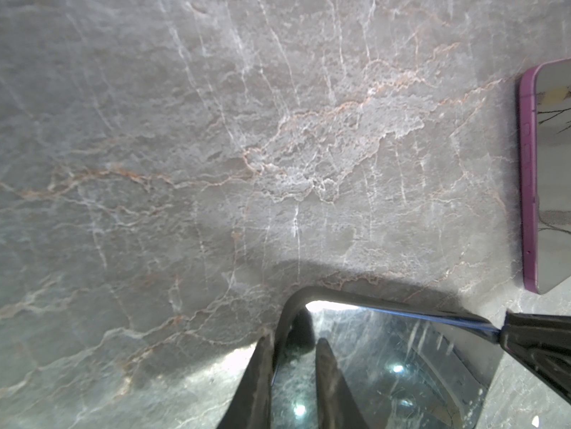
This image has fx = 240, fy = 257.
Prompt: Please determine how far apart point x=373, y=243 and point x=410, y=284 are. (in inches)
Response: Approx. 1.4 in.

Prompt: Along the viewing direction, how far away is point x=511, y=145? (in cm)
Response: Approx. 14.8 cm.

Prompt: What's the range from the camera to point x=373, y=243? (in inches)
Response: Approx. 4.8 in.

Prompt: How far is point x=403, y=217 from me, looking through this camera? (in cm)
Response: Approx. 12.6 cm.

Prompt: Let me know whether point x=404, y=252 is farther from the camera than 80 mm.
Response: Yes.

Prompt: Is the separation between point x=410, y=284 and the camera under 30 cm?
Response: Yes.

